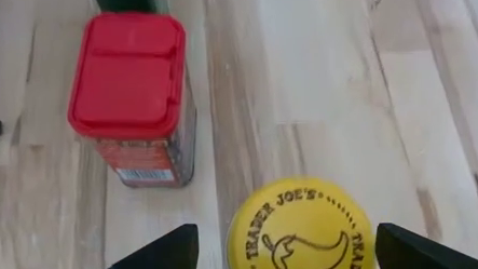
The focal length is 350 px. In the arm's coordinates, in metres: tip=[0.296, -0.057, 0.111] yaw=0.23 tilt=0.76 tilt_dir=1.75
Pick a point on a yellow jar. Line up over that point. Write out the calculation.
Yellow jar: at (302, 252)
Going straight down, the gripper lands at: (291, 244)
Error right in the picture ≈ 0.004 m
Error up in the picture ≈ -0.002 m
Picture right, in the arm's axes = (cos(yaw), sin(yaw)) = (cos(0.23), sin(0.23)) = (0.974, 0.228)
Picture up, in the arm's axes = (-sin(yaw), cos(yaw)) = (-0.228, 0.974)
Move = error right × picture right + error up × picture up = 0.004 × (0.974, 0.228) + (-0.002) × (-0.228, 0.974) = (0.004, -0.001) m
Goal = tip + move = (0.296, -0.057) + (0.004, -0.001) = (0.300, -0.058) m
Length of the move = √(0.004² + (-0.001)²) = 0.004 m
Lined up to begin with (within 0.02 m)? 0.004 < 0.02, so yes
